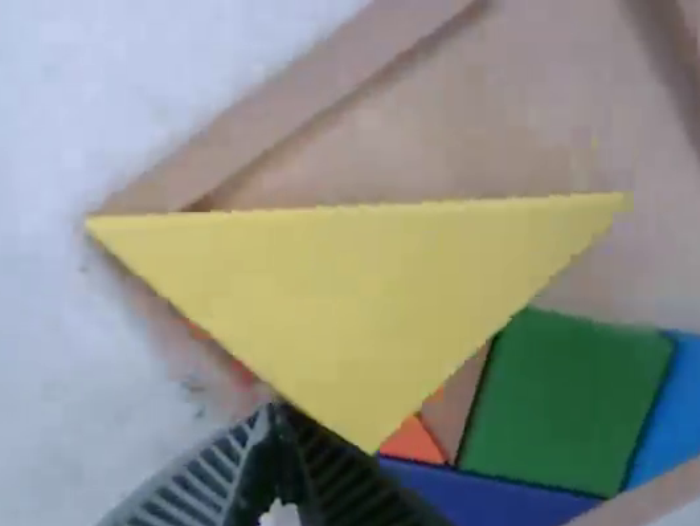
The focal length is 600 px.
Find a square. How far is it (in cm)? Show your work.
Pixel: (570, 384)
Opposite edges: (544, 484), (588, 320)
Size in the image = √((588 - 544)² + (484 - 320)²) = 170 px
Actual size ≈ 3.8 cm
Depth = focal length × actual size / size in the image = 600 × 3.8 / 170 = 13.4 cm
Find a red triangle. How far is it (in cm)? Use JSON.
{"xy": [412, 443], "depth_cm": 13.4}
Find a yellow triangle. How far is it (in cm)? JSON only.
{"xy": [352, 305], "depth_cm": 11.8}
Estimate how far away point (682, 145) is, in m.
0.118
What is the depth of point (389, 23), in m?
0.112
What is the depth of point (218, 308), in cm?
11.9
